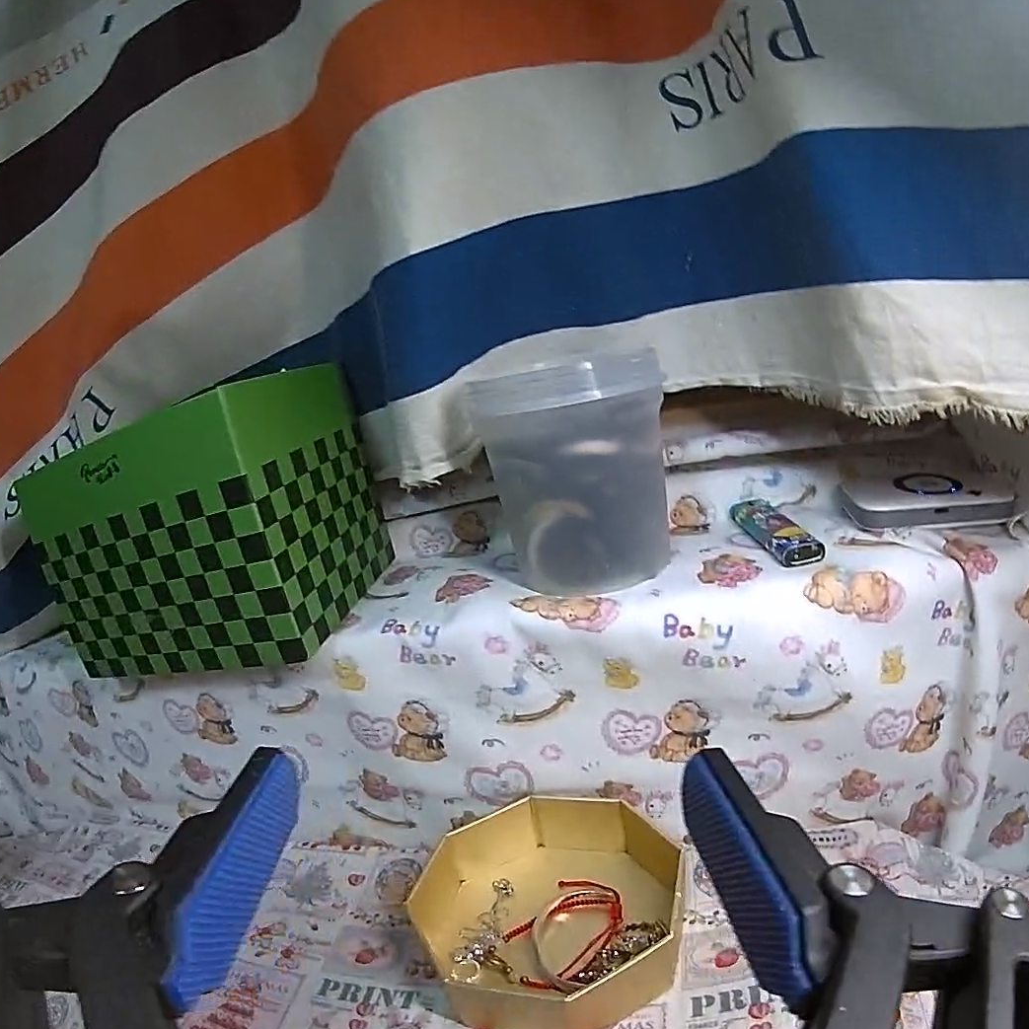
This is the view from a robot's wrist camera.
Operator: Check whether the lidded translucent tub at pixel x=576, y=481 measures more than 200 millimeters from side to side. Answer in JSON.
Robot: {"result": false}
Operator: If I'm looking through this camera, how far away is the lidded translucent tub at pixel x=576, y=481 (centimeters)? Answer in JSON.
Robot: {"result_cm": 25.5}
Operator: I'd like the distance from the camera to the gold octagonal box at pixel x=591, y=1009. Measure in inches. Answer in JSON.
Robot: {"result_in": 7.4}
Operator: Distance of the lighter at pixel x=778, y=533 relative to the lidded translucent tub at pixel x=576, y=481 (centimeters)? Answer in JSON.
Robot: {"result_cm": 10.3}
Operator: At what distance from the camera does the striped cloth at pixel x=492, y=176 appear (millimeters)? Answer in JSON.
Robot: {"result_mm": 232}
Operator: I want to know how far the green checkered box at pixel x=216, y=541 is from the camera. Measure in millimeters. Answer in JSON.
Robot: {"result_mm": 254}
